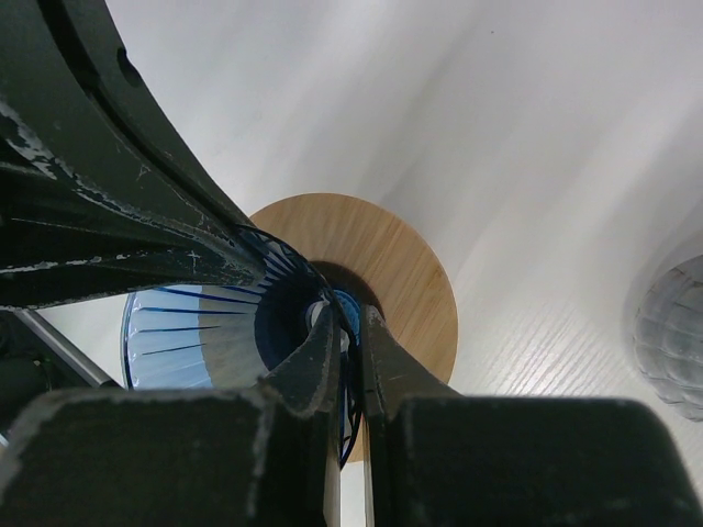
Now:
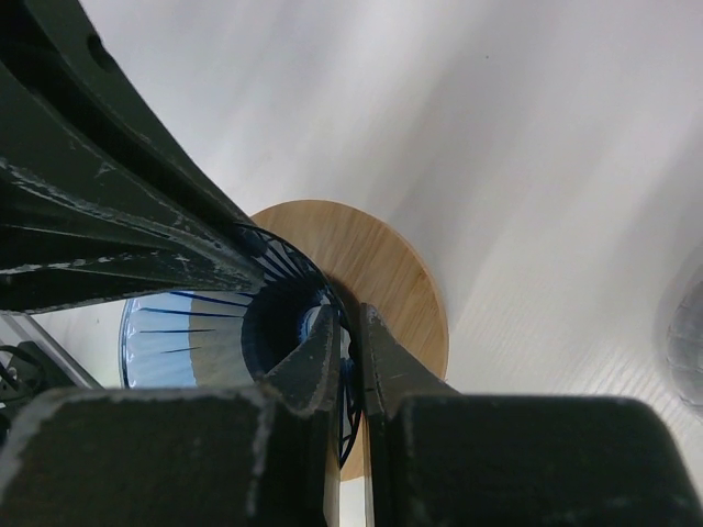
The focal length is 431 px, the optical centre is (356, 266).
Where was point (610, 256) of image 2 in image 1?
[587, 242]
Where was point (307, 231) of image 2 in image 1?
[320, 223]
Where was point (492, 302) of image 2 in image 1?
[476, 283]
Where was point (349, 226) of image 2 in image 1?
[366, 221]
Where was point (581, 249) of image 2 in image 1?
[561, 235]
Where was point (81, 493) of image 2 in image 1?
on the gripper
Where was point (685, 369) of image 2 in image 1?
[649, 347]
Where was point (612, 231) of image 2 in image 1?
[590, 218]
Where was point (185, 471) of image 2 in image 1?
on the gripper
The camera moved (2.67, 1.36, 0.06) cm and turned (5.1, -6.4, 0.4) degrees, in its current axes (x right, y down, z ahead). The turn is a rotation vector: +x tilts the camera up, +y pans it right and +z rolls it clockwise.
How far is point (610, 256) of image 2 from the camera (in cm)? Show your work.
Same point in image 1: (587, 242)
Lens distortion: small
Without the rotation = (587, 242) rotated by (-5.1, 6.4, -0.4) degrees = (653, 278)
Parallax in x = 653 - 610 = 43 px
Pixels from centre = 653 - 356 = 297 px
Depth = (focal length × move right - pixels from centre × move ahead) / parallax = (431 × 2.67 - 297 × 0.06) / 43 = (1150.77 - 17.82) / 43 = 1132.95 / 43 = 26.3 cm
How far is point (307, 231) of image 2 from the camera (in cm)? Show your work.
Same point in image 1: (320, 223)
Lens distortion: small
Without the rotation = (320, 223) rotated by (-5.1, 6.4, -0.4) degrees = (368, 262)
Parallax in x = 368 - 307 = 61 px
Pixels from centre = 368 - 356 = 12 px
Depth = (focal length × move right - pixels from centre × move ahead) / parallax = (431 × 2.67 - 12 × 0.06) / 61 = (1150.77 - 0.72) / 61 = 1150.05 / 61 = 18.9 cm
